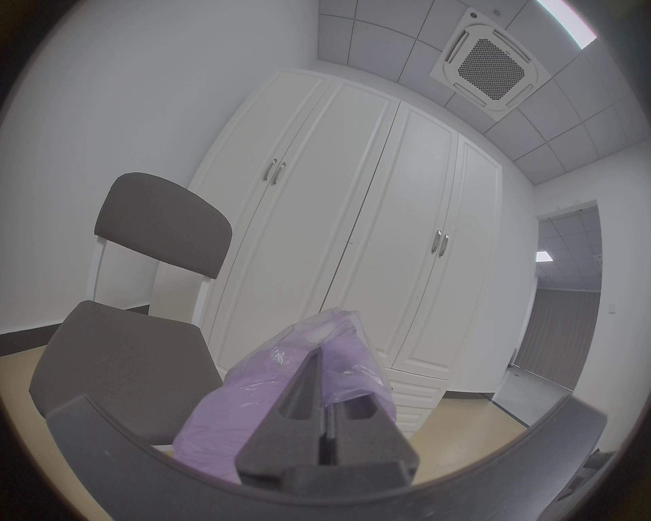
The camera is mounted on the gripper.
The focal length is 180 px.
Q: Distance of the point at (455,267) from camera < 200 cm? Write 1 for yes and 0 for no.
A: 1
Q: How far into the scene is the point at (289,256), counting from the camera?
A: 68.3 cm
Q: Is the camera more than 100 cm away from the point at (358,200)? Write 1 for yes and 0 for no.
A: 0
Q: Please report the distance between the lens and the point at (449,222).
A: 71.7 cm
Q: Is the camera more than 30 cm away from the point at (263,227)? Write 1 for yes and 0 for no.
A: 1
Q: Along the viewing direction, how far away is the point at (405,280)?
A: 70.0 cm
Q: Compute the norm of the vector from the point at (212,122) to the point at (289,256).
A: 82.5 cm
